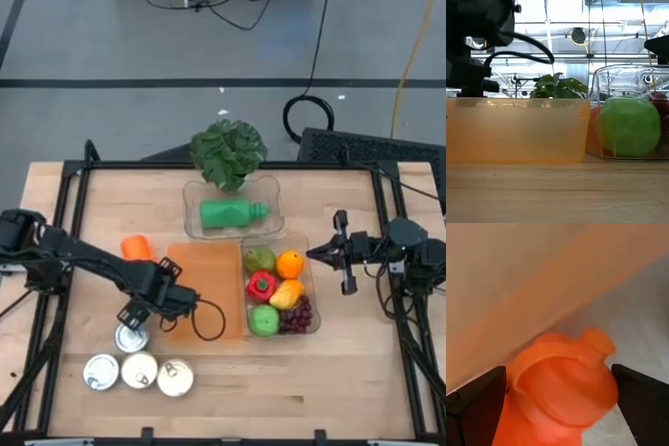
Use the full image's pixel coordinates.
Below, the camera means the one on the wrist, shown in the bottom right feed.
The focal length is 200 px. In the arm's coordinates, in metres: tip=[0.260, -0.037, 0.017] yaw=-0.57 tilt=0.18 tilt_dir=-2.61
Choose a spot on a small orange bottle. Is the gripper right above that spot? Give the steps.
Small orange bottle: at (562, 390)
Where the gripper would land: (557, 371)
Error right in the image ≈ 0.001 m
Error up in the image ≈ 0.003 m
Image right, in the arm's axes = (cos(yaw), sin(yaw)) = (cos(-0.57), sin(-0.57)) = (0.842, -0.540)
Image up, in the arm's axes = (-sin(yaw), cos(yaw)) = (0.540, 0.842)
Move = error right × image right + error up × image up = 0.001 × (0.842, -0.540) + 0.003 × (0.540, 0.842) = (0.002, 0.002) m
Target = tip + move = (0.260, -0.037) + (0.002, 0.002) = (0.262, -0.035) m
Distance to move = √(0.002² + 0.002²) = 0.003 m
Lined up (within 0.02 m)? 0.003 < 0.02, so yes
